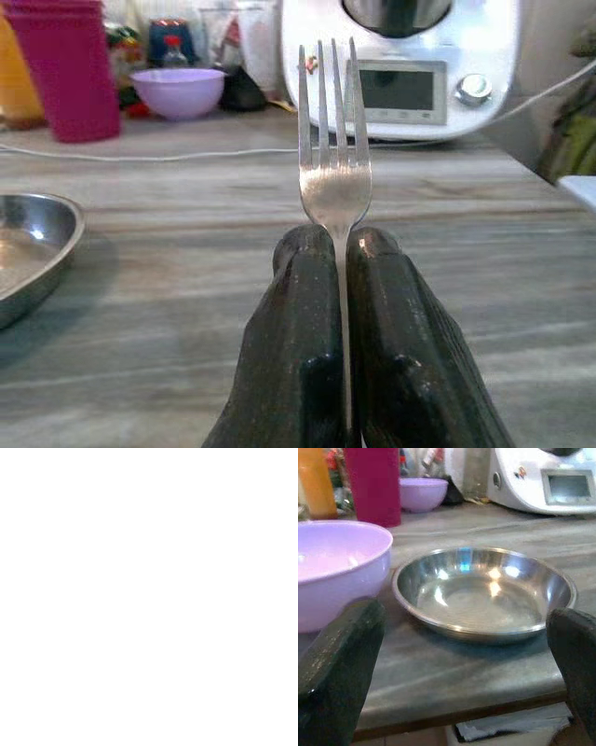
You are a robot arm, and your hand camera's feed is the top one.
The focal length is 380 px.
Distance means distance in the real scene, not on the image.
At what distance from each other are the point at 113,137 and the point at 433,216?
0.411 m

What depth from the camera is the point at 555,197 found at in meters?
0.353

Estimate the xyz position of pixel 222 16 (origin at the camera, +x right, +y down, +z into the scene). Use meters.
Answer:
(-0.128, -0.339, 0.638)

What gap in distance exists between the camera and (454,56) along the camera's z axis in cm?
46.4

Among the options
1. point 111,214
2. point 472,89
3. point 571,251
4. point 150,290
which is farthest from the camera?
point 472,89

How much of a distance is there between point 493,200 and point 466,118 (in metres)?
0.146

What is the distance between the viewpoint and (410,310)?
2.50 inches

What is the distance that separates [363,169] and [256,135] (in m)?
0.403

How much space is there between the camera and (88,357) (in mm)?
181

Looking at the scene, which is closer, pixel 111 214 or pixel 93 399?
pixel 93 399

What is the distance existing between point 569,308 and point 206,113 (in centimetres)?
53.6

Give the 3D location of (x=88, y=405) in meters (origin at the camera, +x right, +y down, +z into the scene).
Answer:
(-0.088, 0.079, 0.159)

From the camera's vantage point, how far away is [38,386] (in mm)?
167

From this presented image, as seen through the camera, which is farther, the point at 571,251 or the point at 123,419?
the point at 571,251

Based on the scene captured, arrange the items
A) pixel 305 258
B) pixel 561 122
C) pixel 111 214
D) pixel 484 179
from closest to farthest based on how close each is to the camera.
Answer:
pixel 305 258
pixel 111 214
pixel 484 179
pixel 561 122

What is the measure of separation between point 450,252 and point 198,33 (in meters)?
0.599

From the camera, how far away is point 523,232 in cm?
29.4

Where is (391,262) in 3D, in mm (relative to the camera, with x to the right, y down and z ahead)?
(18, 9, 74)

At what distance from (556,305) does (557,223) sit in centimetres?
11.8

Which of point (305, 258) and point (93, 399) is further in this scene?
point (93, 399)

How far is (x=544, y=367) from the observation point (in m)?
0.179

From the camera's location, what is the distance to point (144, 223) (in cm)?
29.5

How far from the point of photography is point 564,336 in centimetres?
19.8
